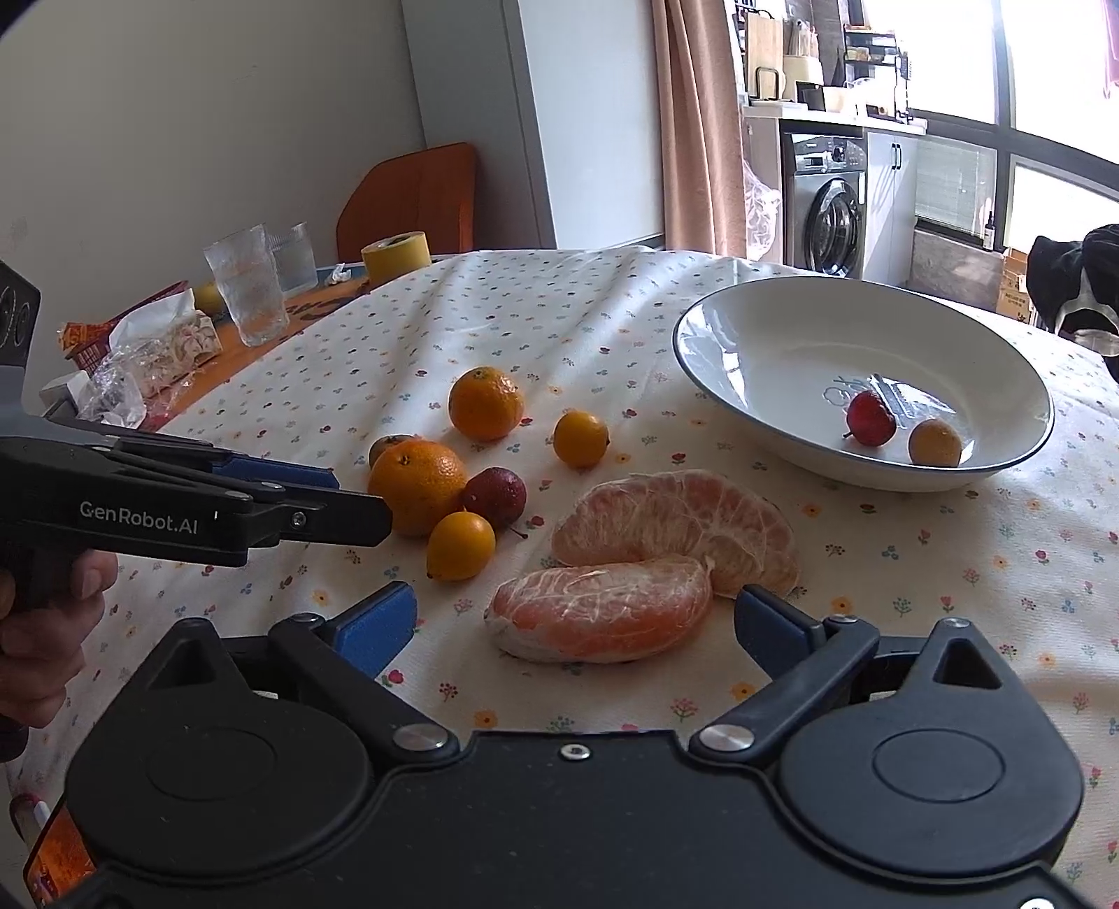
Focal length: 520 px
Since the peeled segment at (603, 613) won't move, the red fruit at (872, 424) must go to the left in the image to meet it.
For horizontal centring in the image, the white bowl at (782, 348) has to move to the left.
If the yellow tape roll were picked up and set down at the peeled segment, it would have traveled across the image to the right.
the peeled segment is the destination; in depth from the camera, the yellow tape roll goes closer
